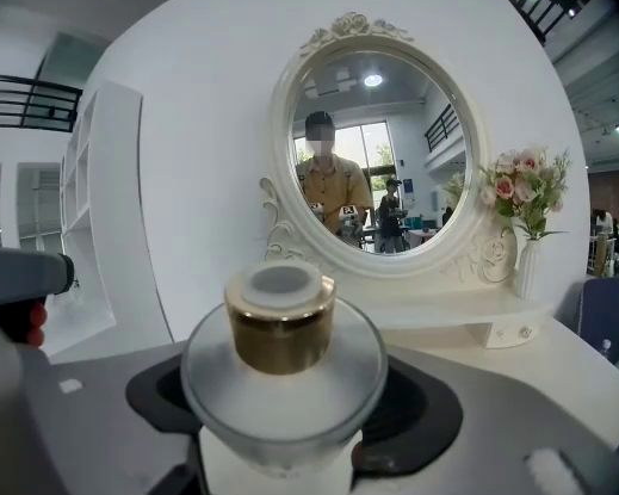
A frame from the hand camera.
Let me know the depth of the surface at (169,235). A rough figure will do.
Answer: Around 60 cm.
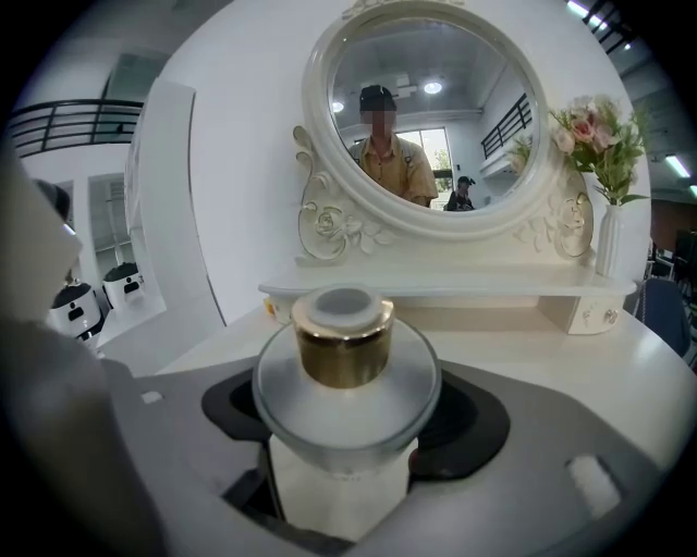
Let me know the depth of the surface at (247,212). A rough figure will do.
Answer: Around 45 cm.
